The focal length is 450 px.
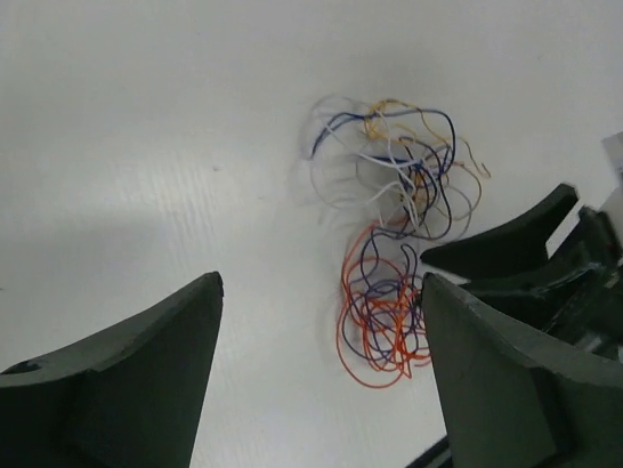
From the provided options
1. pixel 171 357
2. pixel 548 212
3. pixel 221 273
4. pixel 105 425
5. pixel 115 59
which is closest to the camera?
pixel 105 425

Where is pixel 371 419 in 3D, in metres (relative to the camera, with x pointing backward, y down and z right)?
(-0.384, 0.160, 0.052)

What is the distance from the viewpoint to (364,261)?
36.2cm

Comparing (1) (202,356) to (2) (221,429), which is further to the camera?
(2) (221,429)

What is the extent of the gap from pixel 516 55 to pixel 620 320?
293mm

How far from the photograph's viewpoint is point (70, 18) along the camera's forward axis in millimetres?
233

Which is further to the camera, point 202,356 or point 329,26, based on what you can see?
point 329,26

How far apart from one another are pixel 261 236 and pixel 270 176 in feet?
0.14

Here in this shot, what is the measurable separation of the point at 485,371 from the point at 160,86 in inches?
9.45

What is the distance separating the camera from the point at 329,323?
349 millimetres

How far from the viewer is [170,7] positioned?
0.26 meters

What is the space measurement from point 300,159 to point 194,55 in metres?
0.10

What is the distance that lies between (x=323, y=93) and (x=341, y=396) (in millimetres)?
238

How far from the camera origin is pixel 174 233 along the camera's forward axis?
0.902ft

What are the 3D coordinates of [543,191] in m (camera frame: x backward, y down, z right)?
(-0.501, -0.049, 0.266)

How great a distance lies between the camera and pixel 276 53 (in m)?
0.30

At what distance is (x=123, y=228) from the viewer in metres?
0.26

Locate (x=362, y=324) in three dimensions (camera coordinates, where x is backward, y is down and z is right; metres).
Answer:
(-0.366, 0.074, 0.042)

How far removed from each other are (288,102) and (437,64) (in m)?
0.16

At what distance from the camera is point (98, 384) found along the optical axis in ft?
0.23

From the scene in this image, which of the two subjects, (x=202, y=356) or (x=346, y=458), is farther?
(x=346, y=458)

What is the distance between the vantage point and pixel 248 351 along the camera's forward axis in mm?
312

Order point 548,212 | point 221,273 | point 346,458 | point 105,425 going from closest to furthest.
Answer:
point 105,425, point 221,273, point 548,212, point 346,458
